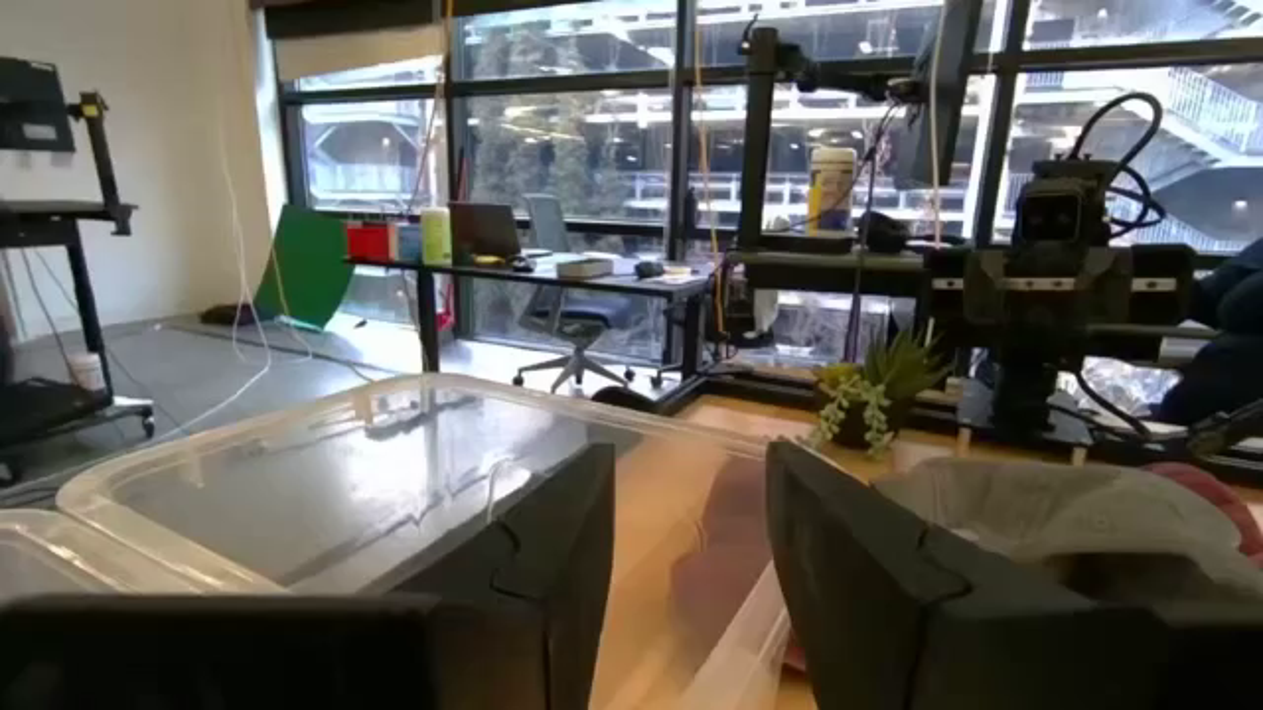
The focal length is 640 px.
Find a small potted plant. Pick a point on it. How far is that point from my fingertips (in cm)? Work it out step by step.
Where the fingertips would meet: at (696, 473), depth ≈ 11.0 cm
Small potted plant: at (865, 393), depth ≈ 63.0 cm
Forward = object depth − fingertip depth = 63.0 − 11.0 = 52.0 cm
Right of the fingertips ≈ 21.5 cm
Down from the fingertips ≈ 1.2 cm
Distance = √(forward² + right² + down²) = √(52.0² + 21.5² + 1.2²) = 56.3 cm
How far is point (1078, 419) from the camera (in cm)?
68.7
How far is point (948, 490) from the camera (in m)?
0.43
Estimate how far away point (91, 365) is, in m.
2.90
